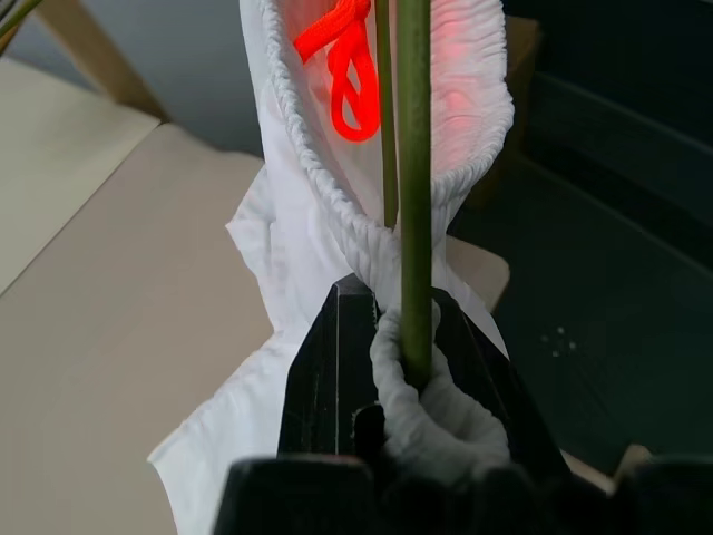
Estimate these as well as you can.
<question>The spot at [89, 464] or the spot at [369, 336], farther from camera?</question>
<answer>the spot at [89, 464]</answer>
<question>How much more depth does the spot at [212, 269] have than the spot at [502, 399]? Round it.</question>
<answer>35 centimetres</answer>
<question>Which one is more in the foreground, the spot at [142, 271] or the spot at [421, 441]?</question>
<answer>the spot at [421, 441]</answer>
